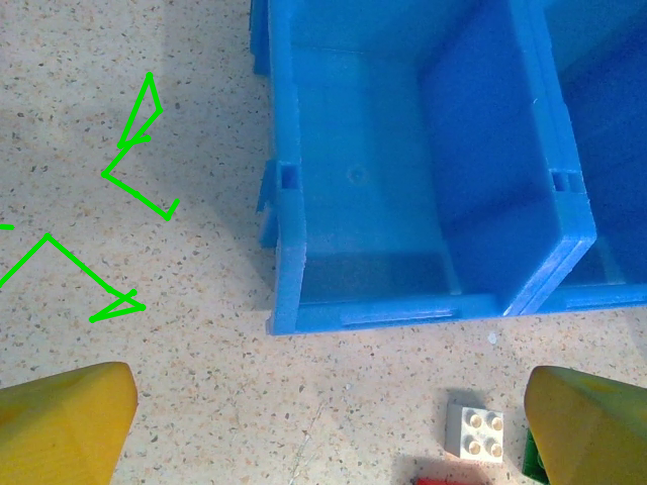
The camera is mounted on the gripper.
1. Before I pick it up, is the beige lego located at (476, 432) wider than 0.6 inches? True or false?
True
